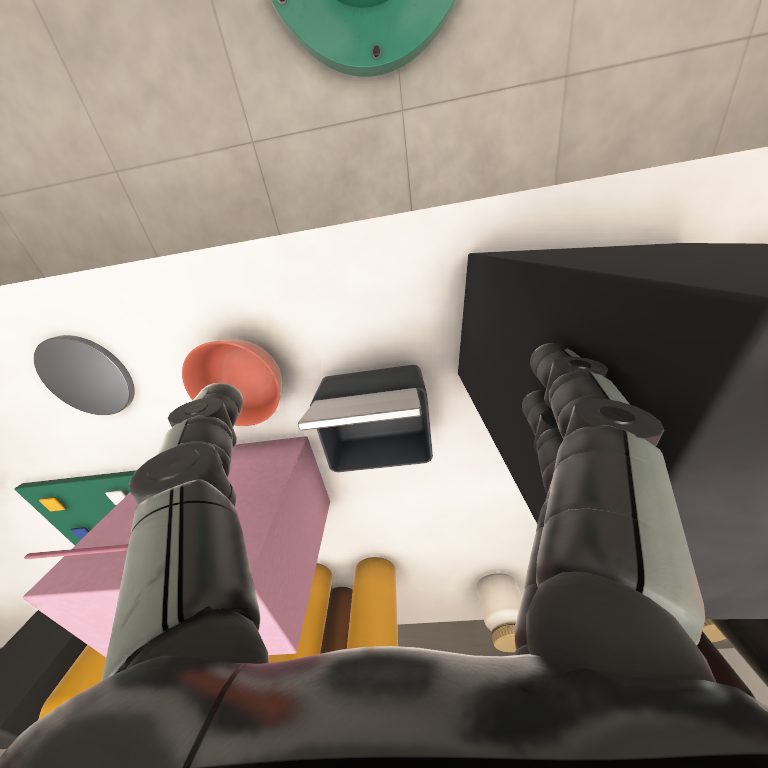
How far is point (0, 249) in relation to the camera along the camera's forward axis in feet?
3.17

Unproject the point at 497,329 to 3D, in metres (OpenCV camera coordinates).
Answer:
(0.082, -0.039, 0.199)

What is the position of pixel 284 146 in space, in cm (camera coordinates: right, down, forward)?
(-29.8, -71.2, 82.7)

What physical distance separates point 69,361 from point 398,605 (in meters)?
0.68

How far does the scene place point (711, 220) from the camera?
0.25m

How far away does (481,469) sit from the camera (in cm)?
39.7

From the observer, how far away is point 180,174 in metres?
0.86

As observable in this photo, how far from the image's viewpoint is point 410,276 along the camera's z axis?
279mm

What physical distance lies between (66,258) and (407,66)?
128.0 cm

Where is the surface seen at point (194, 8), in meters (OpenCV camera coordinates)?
(-0.483, -0.957, 0.703)

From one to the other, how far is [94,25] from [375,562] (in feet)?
4.82

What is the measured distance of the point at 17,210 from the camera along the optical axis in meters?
0.91

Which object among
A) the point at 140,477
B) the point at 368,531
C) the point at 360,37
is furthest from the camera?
the point at 360,37

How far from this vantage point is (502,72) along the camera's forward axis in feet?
2.46

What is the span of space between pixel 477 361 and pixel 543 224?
0.14m

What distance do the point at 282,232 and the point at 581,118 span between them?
0.95 m

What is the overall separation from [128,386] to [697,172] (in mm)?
614

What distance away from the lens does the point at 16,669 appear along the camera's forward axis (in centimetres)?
46.6

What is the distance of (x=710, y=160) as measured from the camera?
0.23 meters

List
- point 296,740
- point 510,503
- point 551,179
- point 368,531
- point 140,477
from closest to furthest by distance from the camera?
point 296,740 < point 140,477 < point 510,503 < point 368,531 < point 551,179

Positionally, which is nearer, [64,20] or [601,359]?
[601,359]

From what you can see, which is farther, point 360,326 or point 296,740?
point 360,326
